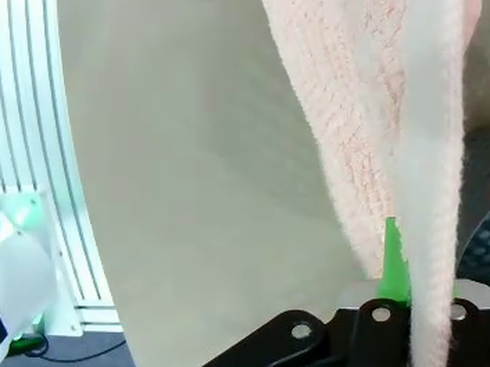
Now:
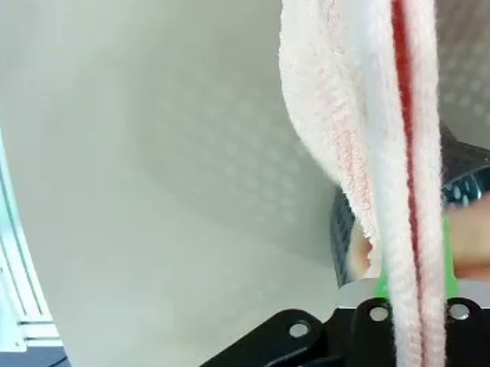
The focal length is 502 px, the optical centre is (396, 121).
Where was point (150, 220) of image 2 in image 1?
[221, 205]
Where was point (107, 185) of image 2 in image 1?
[178, 169]
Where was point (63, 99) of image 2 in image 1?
[134, 81]
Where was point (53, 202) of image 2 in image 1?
[120, 186]
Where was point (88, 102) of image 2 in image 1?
[160, 84]
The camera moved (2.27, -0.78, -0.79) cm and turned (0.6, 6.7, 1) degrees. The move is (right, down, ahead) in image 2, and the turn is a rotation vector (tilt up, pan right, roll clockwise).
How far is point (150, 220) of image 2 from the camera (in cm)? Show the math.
Match in image 1: (221, 205)
Lens distortion: too large to triangulate
Depth: about 47.8 cm
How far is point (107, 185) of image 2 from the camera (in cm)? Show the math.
Match in image 1: (178, 169)
Lens distortion: too large to triangulate
Depth: about 45.6 cm
